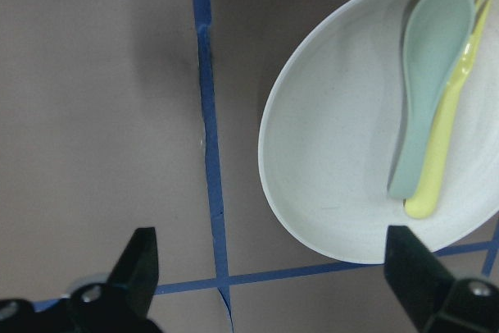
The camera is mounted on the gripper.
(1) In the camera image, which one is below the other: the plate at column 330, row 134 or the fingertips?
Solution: The fingertips.
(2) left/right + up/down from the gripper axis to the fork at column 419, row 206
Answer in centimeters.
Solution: 11.6 cm to the right, 3.4 cm down.
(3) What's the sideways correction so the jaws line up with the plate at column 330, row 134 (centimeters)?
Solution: 4.6 cm to the right.
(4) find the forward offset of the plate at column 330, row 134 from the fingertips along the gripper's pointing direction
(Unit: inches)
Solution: 4.4 in.
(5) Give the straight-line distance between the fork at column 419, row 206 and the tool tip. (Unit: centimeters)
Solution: 17.2 cm.
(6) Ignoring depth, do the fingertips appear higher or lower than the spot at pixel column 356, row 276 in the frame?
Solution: Higher.
